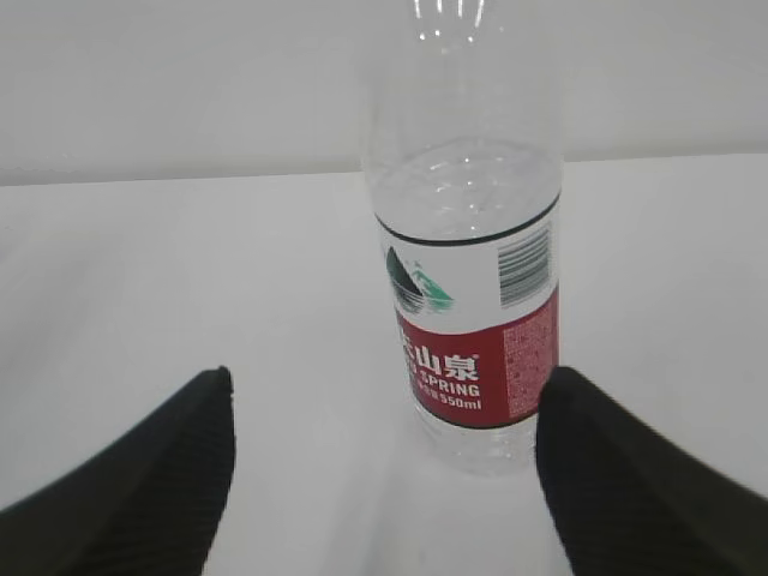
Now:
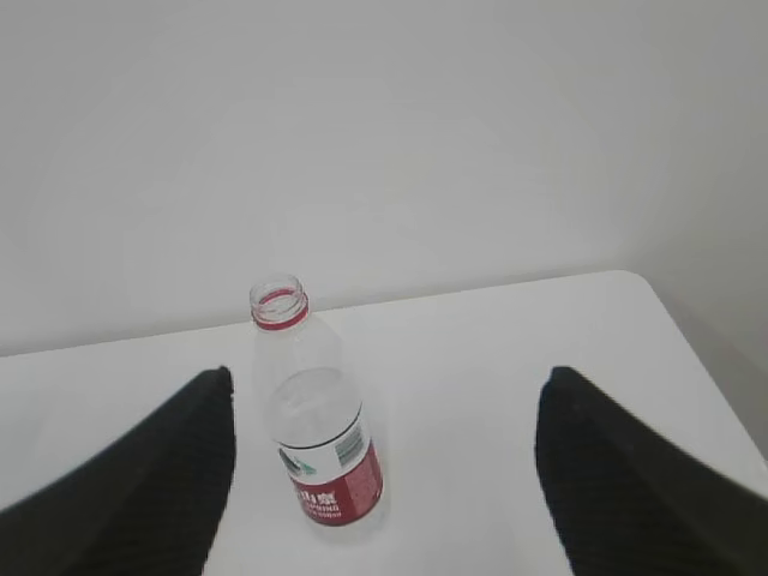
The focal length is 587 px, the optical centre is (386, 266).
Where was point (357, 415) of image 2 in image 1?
[551, 204]
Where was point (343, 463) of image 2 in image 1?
[506, 299]
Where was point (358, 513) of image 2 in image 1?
[511, 412]
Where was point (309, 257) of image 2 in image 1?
[466, 85]
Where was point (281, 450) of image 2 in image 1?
[392, 251]
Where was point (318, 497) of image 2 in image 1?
[446, 362]
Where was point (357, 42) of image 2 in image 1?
out of view
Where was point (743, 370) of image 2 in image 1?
out of view
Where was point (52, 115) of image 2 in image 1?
out of view
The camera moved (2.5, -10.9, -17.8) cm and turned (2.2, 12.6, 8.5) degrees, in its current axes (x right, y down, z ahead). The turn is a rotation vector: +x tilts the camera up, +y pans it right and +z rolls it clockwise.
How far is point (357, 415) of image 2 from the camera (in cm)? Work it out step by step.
In image 1: (551, 204)
Lens distortion: small
With the camera's turn undone = (551, 204) rotated by (-2.2, -12.6, -8.5) degrees = (409, 215)
Disparity in y = 215 - 415 = -200 px
Pixels from centre = 215 - 266 = -51 px
Depth = (focal length * move down - pixels from centre * move ahead) / disparity = (587 * (-10.9) - (-51) * (-17.8)) / (-200) = (-6398.3 - 907.8) / (-200) = -7306.1 / (-200) = 36.5 cm
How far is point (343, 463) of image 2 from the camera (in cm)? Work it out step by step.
In image 1: (506, 299)
Lens distortion: small
With the camera's turn undone = (506, 299) rotated by (-2.2, -12.6, -8.5) degrees = (381, 312)
Disparity in y = 312 - 463 = -151 px
Pixels from centre = 312 - 266 = 46 px
Depth = (focal length * move down - pixels from centre * move ahead) / disparity = (587 * (-10.9) - 46 * (-17.8)) / (-151) = (-6398.3 - (-818.8)) / (-151) = -5579.5 / (-151) = 37.0 cm
